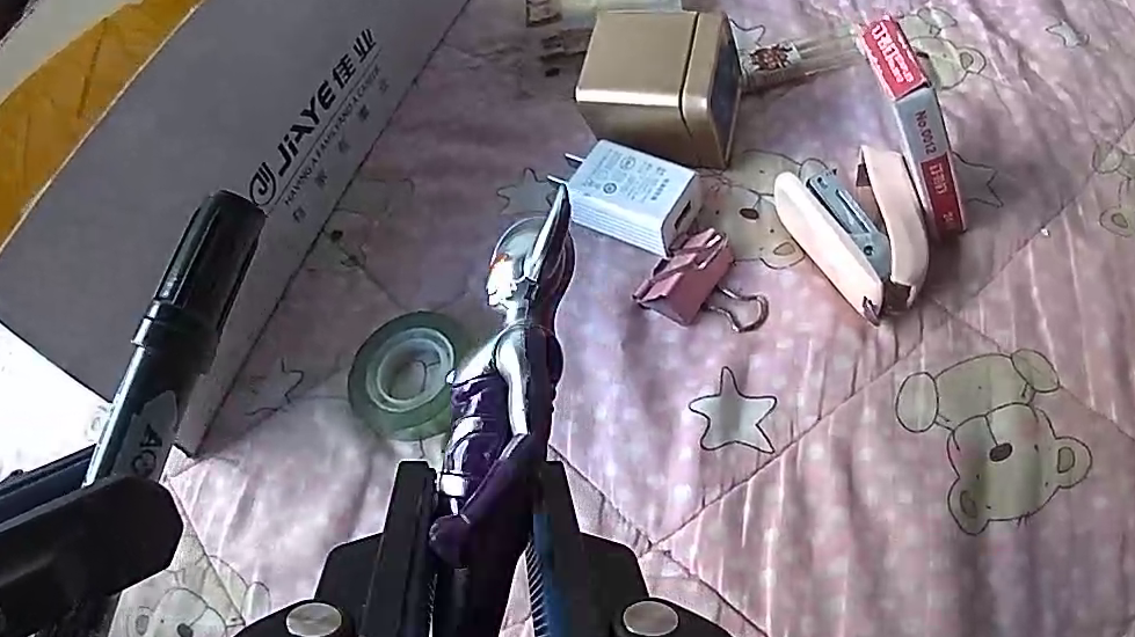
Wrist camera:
[INFO] the white charger vs the pink stapler nearer: The pink stapler.
[INFO] greater camera distance (the pink binder clip, the red staple box): The pink binder clip.
[INFO] the white charger breadth: 4.7 centimeters.
